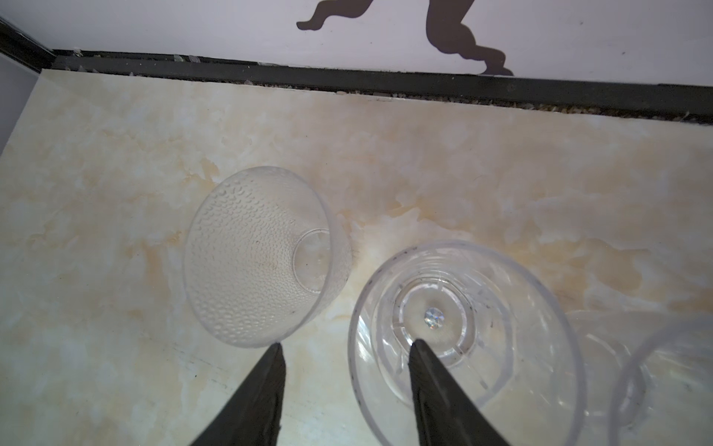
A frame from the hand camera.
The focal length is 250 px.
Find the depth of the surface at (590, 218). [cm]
Around 17.0 cm.
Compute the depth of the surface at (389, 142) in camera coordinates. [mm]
It's about 215 mm away.
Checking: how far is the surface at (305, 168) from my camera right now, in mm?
Approximately 229 mm.
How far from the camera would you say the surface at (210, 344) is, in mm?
Estimated at 214 mm.
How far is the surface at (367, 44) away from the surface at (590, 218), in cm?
Just about 21.9 cm.
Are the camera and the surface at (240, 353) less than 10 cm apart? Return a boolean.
False
